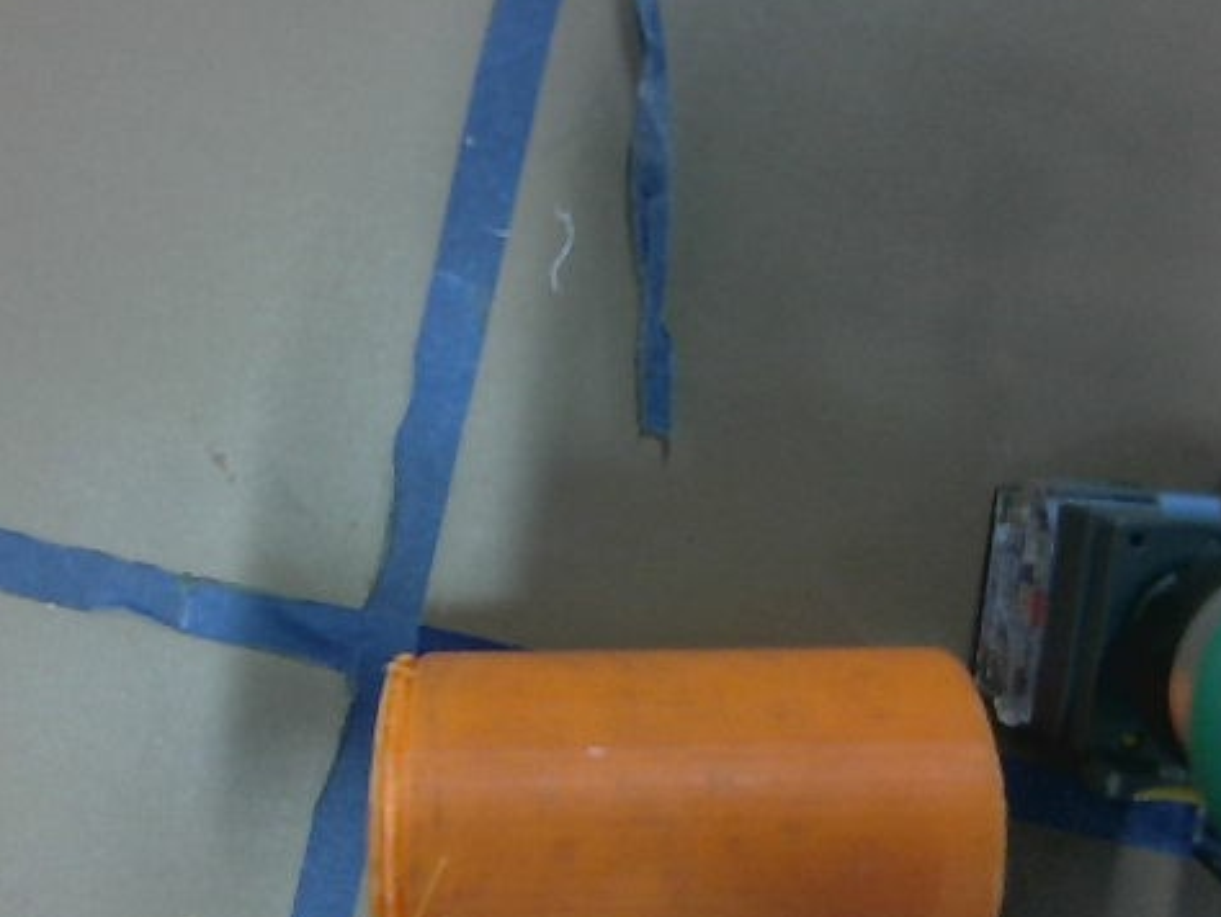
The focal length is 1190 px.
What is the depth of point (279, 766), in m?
0.192
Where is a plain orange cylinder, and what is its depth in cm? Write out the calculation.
Position in the image: (691, 817)
Edges: (370, 819), (1007, 810)
Span in the image = sqrt((1007 - 370)^2 + (819 - 810)^2) = 637 px
Physical span ≈ 8.1 cm
Distance from the camera = focal length * physical span / span in the image = 1190 * 8.1 / 637 = 15.1 cm
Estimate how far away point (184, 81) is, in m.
0.178
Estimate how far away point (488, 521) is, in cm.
18.8
